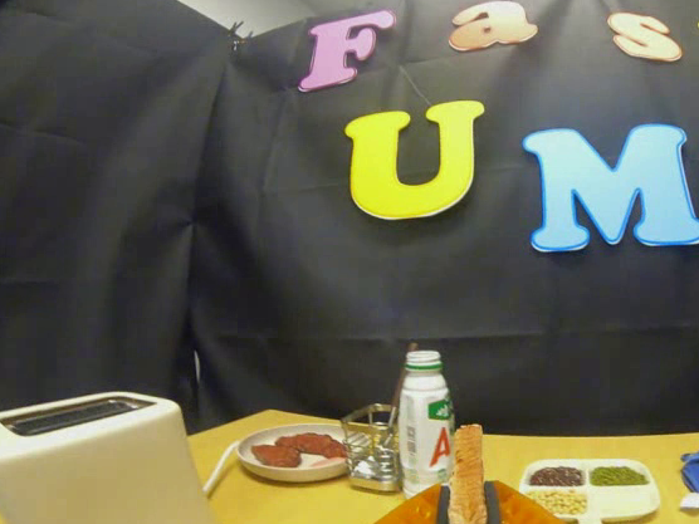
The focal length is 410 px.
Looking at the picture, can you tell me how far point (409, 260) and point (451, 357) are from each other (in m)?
0.236

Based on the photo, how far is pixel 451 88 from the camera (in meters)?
0.889

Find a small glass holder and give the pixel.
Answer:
(374, 446)

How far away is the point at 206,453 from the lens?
55.5cm

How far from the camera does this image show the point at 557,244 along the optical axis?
700 mm

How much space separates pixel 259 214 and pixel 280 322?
1.001 ft

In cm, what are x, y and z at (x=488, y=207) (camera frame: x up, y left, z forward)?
(12.8, -26.6, 77.5)

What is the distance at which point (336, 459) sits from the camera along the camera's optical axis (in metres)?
0.518

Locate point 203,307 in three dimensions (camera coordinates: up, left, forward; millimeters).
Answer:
(-119, 395, 1045)

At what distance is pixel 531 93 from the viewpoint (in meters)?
0.796

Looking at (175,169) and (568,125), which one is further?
(175,169)

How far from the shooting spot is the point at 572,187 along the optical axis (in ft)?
2.322

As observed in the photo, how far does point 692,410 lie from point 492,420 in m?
0.403

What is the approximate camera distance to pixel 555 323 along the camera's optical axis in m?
0.671

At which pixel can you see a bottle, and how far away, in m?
(424,424), 0.384 m

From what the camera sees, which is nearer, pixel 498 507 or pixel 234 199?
pixel 498 507

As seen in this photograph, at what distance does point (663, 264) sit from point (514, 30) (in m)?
0.783

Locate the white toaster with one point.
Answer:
(88,490)

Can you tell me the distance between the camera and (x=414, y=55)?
96.4 cm

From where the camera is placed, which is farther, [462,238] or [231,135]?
[231,135]
